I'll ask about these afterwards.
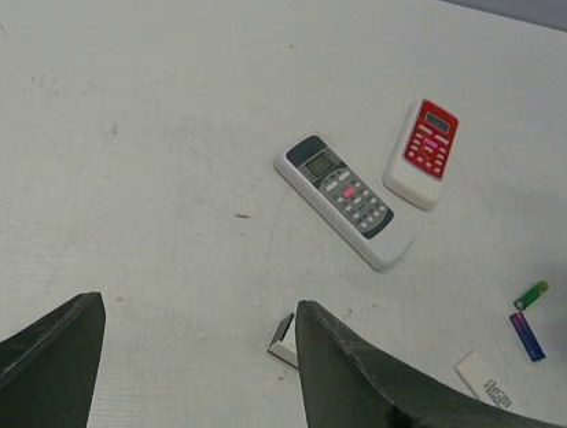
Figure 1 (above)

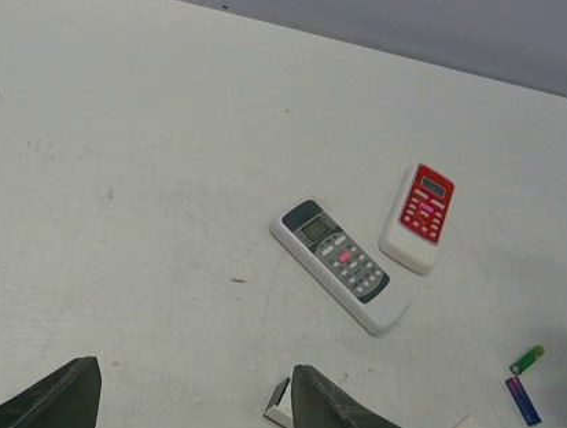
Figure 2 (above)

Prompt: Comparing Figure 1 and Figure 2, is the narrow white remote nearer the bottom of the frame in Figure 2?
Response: Yes

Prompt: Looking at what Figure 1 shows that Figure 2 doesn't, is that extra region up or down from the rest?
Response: Down

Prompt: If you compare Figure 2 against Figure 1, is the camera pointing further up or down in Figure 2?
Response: Up

